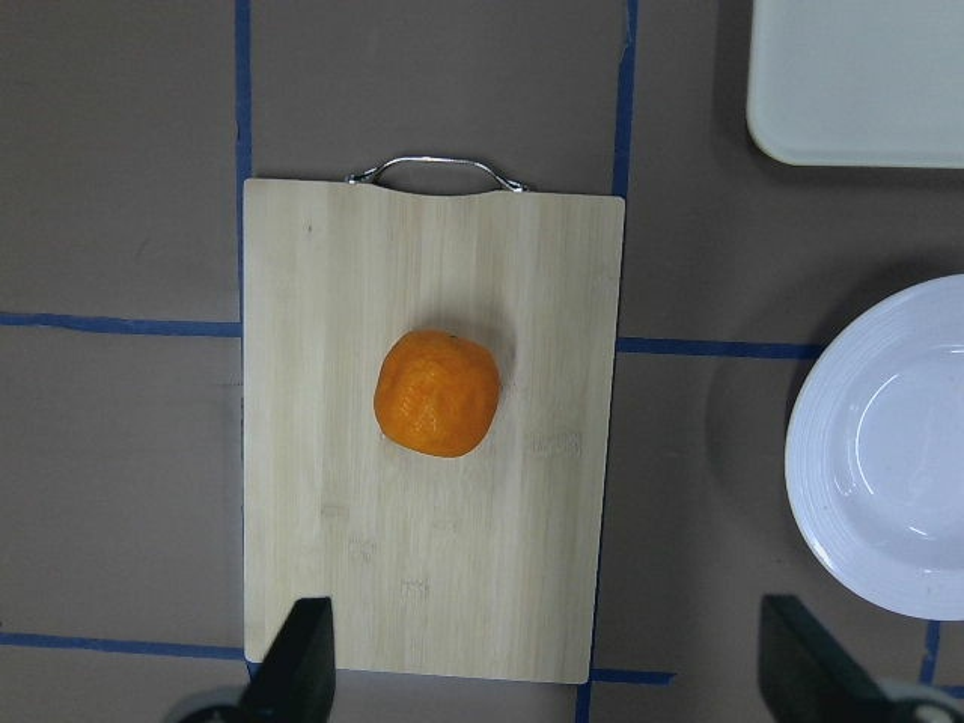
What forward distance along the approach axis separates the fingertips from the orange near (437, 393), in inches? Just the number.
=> 9.1
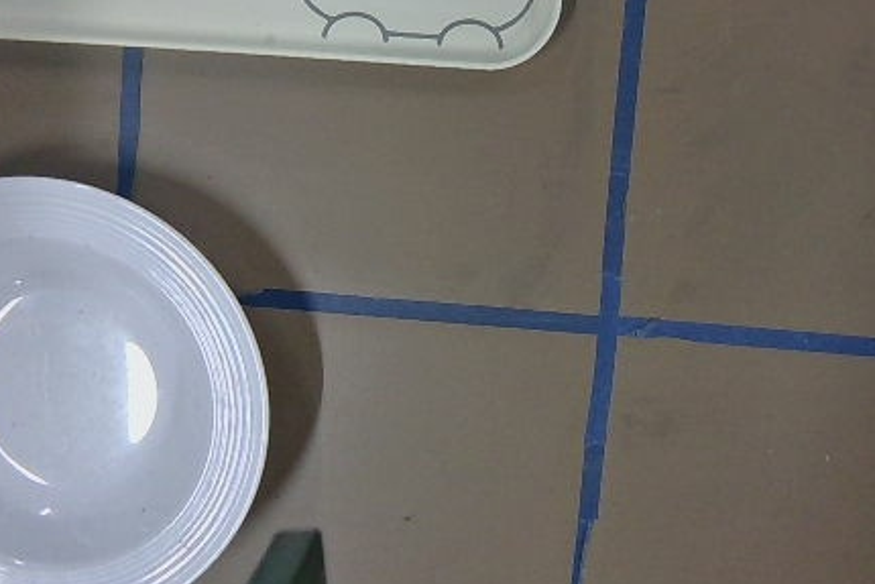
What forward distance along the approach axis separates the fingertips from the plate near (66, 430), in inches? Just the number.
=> 12.0
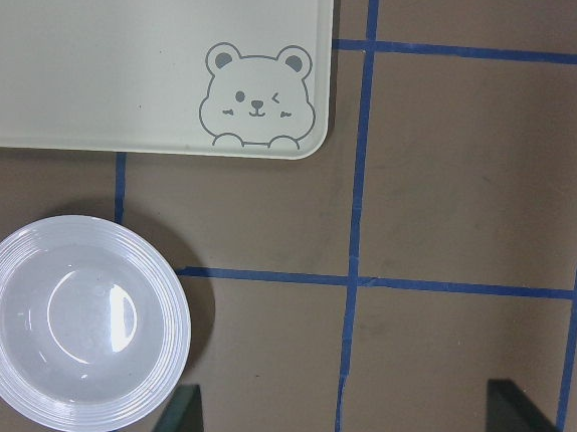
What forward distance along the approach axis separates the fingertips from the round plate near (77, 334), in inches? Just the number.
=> 12.5
